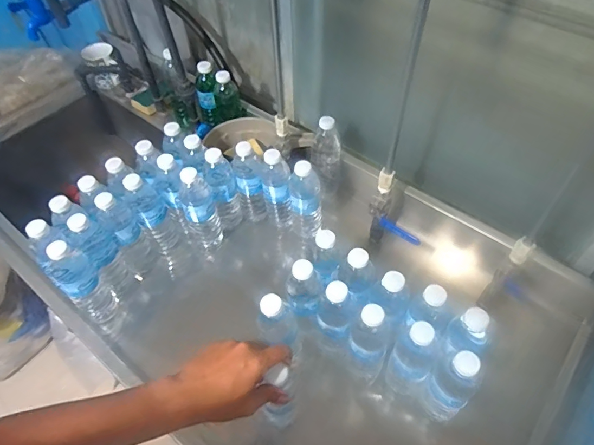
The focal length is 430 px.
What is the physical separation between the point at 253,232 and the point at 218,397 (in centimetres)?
51.2

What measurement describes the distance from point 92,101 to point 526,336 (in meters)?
1.264

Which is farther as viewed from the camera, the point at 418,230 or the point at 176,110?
the point at 176,110

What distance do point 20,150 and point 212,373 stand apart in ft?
3.472

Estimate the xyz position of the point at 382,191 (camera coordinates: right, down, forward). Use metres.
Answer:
(0.157, -0.056, 0.781)

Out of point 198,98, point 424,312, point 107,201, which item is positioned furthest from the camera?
point 198,98

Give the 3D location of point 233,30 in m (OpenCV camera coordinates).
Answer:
(-0.160, -0.489, 1.080)

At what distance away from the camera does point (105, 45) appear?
1.173 m

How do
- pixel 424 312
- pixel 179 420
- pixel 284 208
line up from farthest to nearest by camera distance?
pixel 284 208, pixel 424 312, pixel 179 420

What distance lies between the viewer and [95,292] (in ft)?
2.527

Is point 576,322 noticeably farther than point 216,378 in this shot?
Yes

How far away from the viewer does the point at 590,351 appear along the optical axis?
732 mm

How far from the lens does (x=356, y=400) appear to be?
0.721 meters

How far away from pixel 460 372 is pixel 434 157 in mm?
483

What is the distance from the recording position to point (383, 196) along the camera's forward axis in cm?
78.8

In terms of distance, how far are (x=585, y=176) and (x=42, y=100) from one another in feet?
4.440

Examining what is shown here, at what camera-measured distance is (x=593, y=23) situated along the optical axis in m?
0.742

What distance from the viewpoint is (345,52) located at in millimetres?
921

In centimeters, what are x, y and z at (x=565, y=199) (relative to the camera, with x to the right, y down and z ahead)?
(47.0, -4.0, 74.7)

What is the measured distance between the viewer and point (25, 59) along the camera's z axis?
47.58 inches

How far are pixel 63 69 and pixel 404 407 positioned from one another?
1.296m

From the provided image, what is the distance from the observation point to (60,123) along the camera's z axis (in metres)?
1.248
